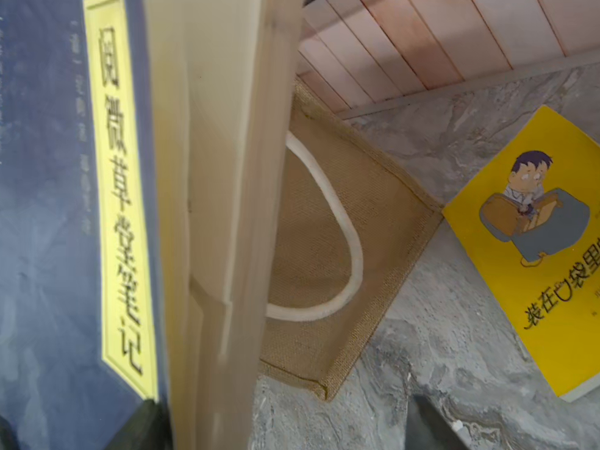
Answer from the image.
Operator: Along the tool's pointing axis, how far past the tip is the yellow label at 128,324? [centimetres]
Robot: About 1.7 centimetres along the axis.
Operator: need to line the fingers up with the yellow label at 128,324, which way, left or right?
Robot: My answer: left.
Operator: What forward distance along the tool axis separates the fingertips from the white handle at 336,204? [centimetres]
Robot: Roughly 26.7 centimetres ahead of the tips.
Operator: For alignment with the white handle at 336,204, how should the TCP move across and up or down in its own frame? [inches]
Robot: Go 1.6 inches right and 3.6 inches down.
